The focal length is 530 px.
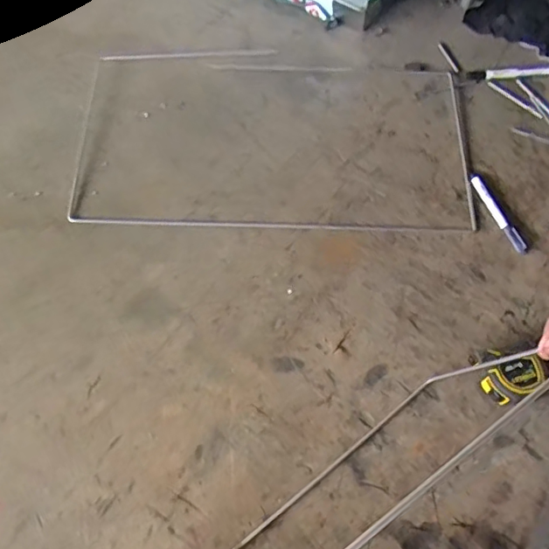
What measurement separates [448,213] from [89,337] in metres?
0.502

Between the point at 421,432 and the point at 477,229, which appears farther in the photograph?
the point at 477,229

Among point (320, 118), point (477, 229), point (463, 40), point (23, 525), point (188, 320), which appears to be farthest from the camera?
point (463, 40)

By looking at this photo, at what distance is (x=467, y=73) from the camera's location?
84.4 centimetres

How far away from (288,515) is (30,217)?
19.96 inches

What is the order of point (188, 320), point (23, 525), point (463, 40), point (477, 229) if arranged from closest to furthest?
point (23, 525) < point (188, 320) < point (477, 229) < point (463, 40)

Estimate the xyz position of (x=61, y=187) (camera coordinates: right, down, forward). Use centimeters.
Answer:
(-29.8, -12.2, 73.5)

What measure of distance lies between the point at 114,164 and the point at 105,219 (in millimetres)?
96

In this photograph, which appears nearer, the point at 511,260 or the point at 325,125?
the point at 511,260

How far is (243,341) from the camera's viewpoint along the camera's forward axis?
641 millimetres

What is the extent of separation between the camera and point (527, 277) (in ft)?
2.256

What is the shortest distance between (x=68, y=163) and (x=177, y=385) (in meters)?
0.368

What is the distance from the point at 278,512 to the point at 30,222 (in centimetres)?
49.0

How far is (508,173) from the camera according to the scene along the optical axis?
0.768 m

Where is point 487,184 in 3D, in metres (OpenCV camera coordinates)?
(0.300, -0.126, 0.741)

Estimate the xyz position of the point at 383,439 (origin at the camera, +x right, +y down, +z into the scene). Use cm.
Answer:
(12.4, 18.8, 59.8)

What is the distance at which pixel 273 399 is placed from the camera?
61.1cm

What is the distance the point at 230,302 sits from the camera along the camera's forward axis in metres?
0.663

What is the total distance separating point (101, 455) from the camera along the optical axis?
1.910 ft

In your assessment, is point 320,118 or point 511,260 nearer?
point 511,260

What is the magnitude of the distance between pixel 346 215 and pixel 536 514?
41.8 cm

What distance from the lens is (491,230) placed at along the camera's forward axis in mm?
717

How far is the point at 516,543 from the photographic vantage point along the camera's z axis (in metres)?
0.554
